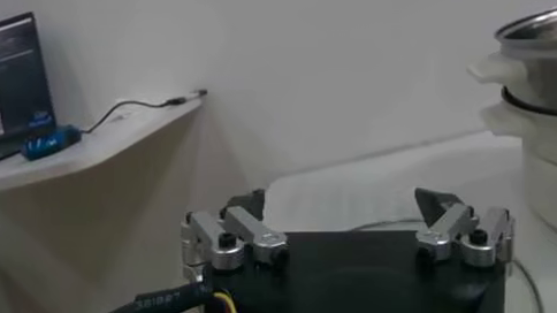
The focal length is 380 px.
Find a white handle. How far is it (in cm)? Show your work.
Pixel: (497, 68)
Endpoints: (467, 67), (526, 70)
Size in pixels = √((526 − 467)² + (70 − 67)²) = 59 px
True size ≈ 6.2 cm
Depth = focal length × true size / size in pixels = 380 × 6.2 / 59 = 39.9 cm
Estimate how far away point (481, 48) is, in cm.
69.9
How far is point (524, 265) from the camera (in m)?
0.379
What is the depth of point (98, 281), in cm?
91.3
